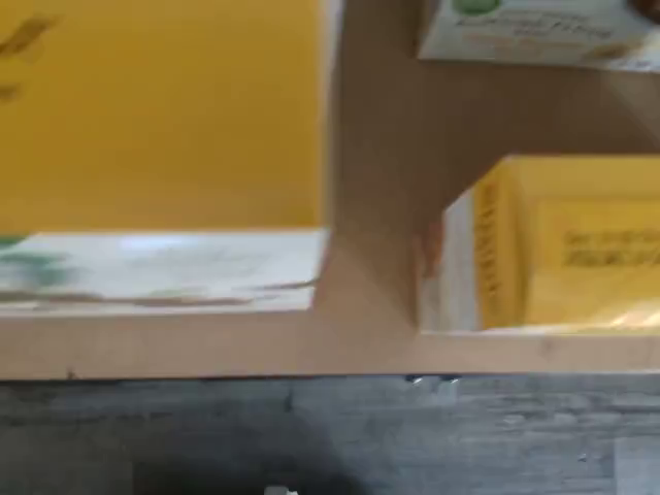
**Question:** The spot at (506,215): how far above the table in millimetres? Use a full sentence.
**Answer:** The spot at (506,215) is 127 mm above the table.

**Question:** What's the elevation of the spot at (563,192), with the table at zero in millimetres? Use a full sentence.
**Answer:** The spot at (563,192) is 134 mm above the table.

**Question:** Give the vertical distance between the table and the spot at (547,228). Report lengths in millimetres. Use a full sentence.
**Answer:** Relative to the table, the height of the spot at (547,228) is 135 mm.

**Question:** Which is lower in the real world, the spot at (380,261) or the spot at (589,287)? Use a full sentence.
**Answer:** Of the spot at (380,261) and the spot at (589,287), the spot at (380,261) is lower.

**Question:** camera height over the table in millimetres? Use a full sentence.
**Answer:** The lens's height over the table is 286 mm.

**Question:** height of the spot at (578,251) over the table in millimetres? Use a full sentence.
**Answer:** Measured up from the table, the spot at (578,251) is at 135 mm.

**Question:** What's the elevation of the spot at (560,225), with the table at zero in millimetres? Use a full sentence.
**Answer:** Measured up from the table, the spot at (560,225) is at 135 mm.

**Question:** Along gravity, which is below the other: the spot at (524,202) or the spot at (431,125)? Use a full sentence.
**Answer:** The one that's lower is the spot at (431,125).

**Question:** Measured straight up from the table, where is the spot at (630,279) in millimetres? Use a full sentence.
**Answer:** The spot at (630,279) is 135 mm above the table.

